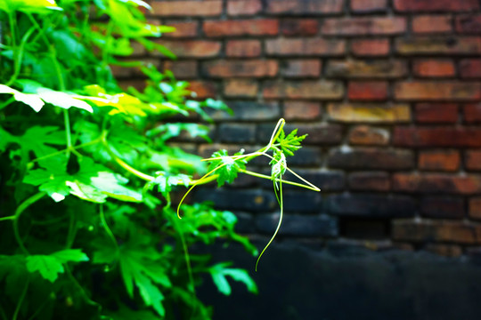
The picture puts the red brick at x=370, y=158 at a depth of 1.47 m.
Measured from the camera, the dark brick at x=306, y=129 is 1.50 m away.
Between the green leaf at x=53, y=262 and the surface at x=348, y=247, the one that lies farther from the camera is the surface at x=348, y=247.
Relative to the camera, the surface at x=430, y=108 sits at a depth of 1.46 m.
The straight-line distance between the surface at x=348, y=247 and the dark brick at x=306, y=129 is 0.31 m.
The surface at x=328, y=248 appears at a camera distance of 1.49 m.
